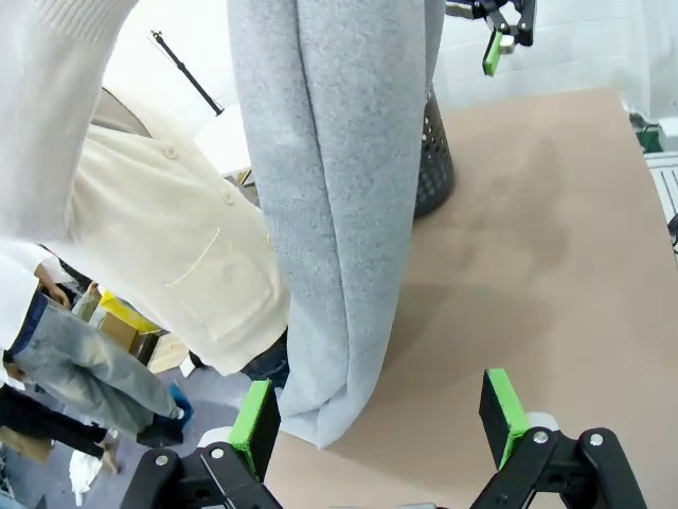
Prompt: Out of the surface at x=581, y=25 and the surface at x=434, y=369, which is closer in?
Response: the surface at x=434, y=369

Prompt: Give me the range from the camera to the surface at x=635, y=238.
Response: 43.4 cm

Prompt: Give the depth of the surface at x=574, y=414 relative to the camera.
Response: 36.5 cm

Prompt: Depth to the surface at x=481, y=92, please.
Response: 170.8 cm

